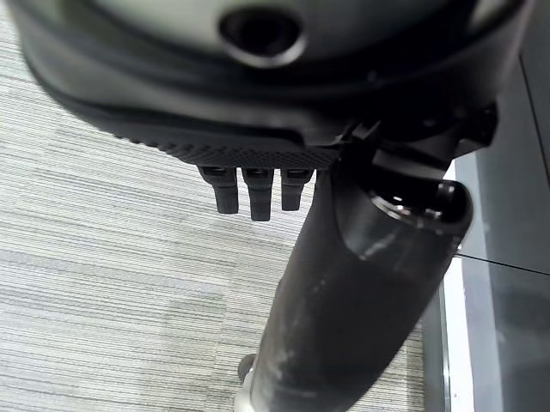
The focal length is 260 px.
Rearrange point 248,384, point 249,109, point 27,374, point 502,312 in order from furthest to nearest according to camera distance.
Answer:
point 502,312 → point 27,374 → point 248,384 → point 249,109

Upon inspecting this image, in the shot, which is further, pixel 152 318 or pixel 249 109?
pixel 152 318

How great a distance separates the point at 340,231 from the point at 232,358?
580mm

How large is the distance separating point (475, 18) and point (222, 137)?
0.169ft

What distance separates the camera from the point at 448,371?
19.42 inches

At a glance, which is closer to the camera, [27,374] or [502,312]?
[27,374]

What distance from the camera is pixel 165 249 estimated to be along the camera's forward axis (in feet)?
1.889

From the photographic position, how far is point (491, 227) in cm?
59.3

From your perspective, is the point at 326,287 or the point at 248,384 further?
the point at 248,384

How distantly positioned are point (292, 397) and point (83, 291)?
59.6 centimetres

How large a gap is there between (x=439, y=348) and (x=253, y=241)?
1.471 ft

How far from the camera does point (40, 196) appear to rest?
54.4cm

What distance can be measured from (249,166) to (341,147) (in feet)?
0.129

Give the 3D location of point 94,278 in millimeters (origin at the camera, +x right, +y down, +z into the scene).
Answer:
(-384, 125, 525)

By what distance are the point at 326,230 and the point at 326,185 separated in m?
0.011

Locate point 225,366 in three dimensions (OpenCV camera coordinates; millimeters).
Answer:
(-126, 306, 538)

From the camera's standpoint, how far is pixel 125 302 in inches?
20.73

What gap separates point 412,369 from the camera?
618mm

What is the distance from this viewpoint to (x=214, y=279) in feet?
1.924

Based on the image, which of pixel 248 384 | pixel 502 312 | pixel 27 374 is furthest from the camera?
pixel 502 312

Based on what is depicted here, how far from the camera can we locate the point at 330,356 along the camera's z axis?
0.237ft

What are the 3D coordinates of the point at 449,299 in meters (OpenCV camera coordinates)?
(0.321, 0.165, 0.524)

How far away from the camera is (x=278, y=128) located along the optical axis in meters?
0.060
